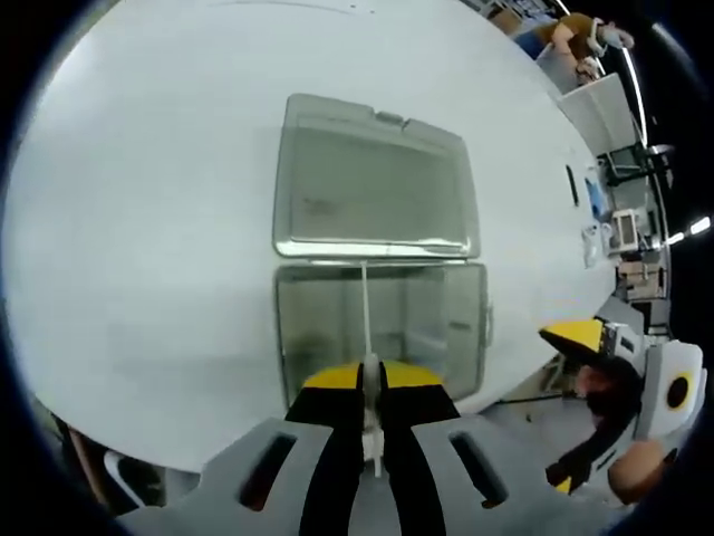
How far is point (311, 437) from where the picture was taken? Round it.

around 0.05 m

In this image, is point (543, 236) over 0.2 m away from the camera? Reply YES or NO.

YES

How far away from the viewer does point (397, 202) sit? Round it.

around 0.18 m

